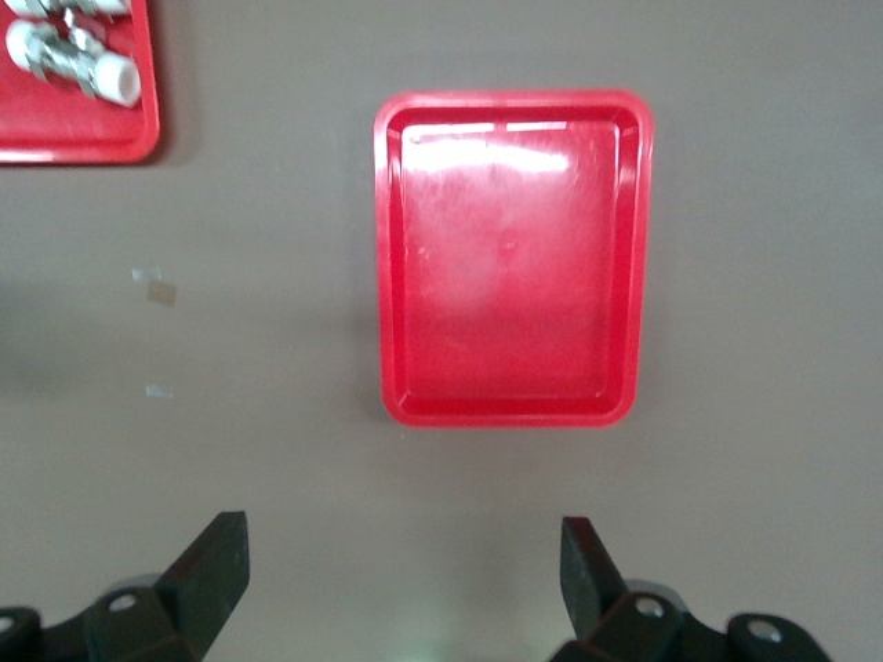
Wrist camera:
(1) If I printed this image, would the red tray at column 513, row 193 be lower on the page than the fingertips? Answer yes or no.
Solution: No.
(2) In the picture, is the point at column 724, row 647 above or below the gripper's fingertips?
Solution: Below.
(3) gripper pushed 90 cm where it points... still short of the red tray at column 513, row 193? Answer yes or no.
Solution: No.
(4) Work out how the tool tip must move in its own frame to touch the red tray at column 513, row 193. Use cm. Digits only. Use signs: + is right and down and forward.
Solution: 8.4, -15.6, 39.6
